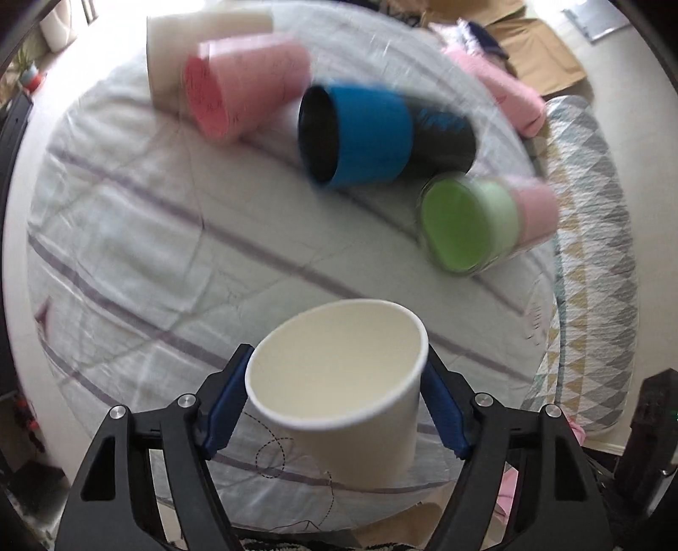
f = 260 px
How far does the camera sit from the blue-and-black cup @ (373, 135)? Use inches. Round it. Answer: 4
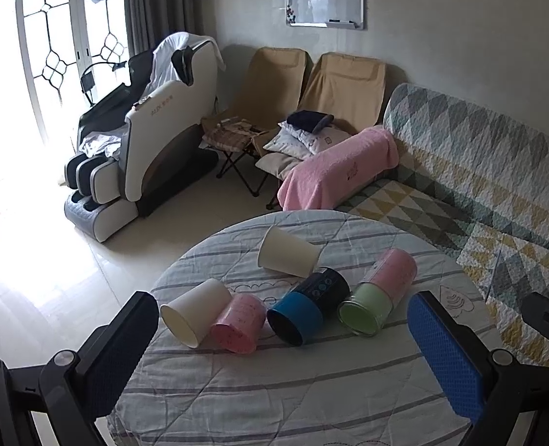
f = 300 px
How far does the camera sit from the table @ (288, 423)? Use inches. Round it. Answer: 12
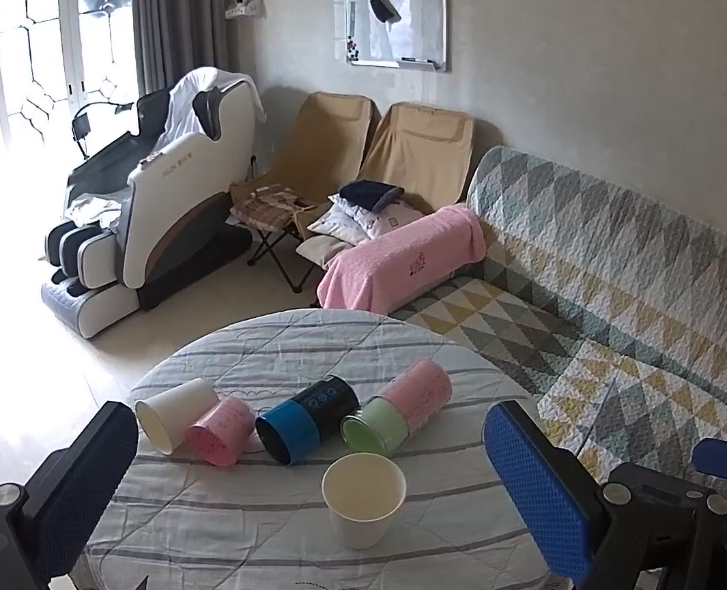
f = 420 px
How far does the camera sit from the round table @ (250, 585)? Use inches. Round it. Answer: 13
